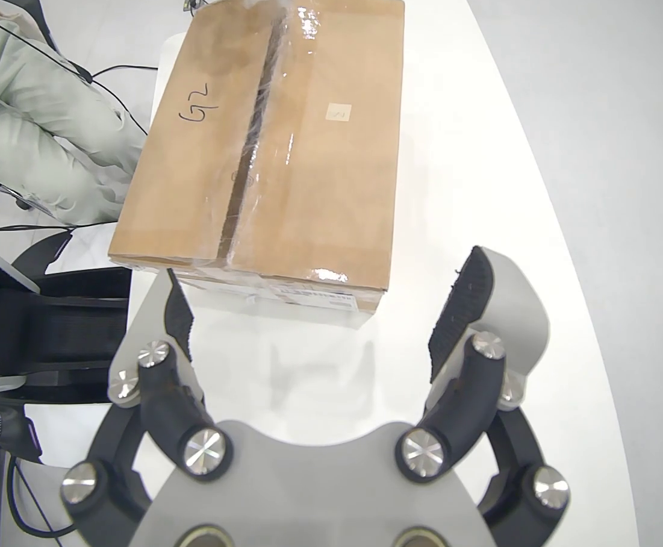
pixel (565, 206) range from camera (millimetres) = 978
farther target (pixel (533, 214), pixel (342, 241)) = pixel (533, 214)
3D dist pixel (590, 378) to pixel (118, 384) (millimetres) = 438
